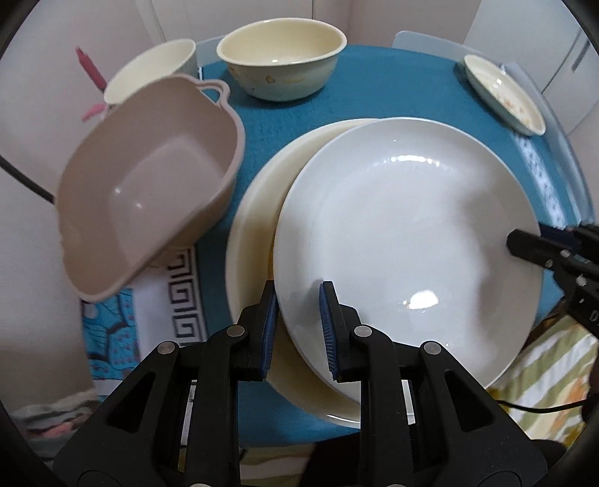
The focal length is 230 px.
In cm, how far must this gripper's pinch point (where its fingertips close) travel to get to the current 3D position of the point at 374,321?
4.7

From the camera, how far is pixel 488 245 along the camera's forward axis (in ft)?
0.47

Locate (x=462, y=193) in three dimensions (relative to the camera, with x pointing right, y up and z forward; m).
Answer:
(0.132, 0.036, 0.151)

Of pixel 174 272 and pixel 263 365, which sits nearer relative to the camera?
pixel 263 365

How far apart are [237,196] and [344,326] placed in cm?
12.4

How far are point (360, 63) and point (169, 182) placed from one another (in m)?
0.26

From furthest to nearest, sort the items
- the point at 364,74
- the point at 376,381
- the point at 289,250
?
the point at 364,74
the point at 289,250
the point at 376,381

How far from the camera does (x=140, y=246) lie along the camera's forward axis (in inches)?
6.53

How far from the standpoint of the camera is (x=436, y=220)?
0.15 metres

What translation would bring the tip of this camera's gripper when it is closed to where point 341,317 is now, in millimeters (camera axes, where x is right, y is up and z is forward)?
(17, 2, -42)

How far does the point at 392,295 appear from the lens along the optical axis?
5.29 inches

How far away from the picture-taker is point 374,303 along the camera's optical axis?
131mm

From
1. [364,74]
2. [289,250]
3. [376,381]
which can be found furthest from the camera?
[364,74]

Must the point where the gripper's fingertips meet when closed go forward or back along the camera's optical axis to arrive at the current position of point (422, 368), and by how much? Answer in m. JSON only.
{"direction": "back", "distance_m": 0.072}

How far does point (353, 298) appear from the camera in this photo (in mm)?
130

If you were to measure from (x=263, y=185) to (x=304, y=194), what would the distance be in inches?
1.16

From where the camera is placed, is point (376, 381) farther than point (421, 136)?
No

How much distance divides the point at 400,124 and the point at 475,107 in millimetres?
203

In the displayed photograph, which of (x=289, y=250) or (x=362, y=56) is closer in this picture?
(x=289, y=250)

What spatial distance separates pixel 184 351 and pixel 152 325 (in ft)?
0.37

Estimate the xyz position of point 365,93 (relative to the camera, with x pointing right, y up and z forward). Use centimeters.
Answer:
(6.6, 14.8, 19.6)

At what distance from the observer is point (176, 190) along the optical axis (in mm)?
179

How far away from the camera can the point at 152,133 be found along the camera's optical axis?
0.18 m

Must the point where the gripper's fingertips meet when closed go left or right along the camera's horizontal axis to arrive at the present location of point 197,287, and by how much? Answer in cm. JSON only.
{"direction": "left", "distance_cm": 7.7}

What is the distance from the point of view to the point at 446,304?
13.4 centimetres

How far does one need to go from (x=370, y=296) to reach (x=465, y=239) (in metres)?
0.10

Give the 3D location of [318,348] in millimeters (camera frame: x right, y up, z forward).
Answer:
(9, -54, 103)
